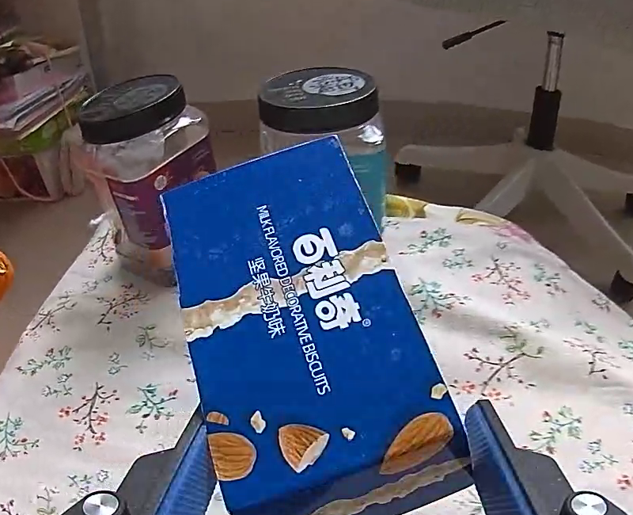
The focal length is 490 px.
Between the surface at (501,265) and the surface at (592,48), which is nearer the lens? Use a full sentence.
Depth-wise, of the surface at (592,48) and the surface at (501,265), the nearer is the surface at (501,265).

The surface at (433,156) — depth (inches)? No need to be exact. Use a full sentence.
In this image, the depth of the surface at (433,156) is roughly 38 inches.

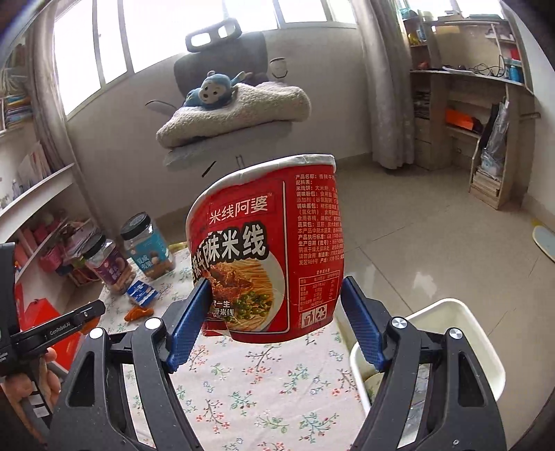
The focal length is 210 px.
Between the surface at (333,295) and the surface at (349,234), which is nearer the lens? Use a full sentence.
Depth-wise, of the surface at (349,234) and the surface at (333,295), the nearer is the surface at (333,295).

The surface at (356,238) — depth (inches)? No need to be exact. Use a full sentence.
In this image, the depth of the surface at (356,238) is roughly 34 inches.

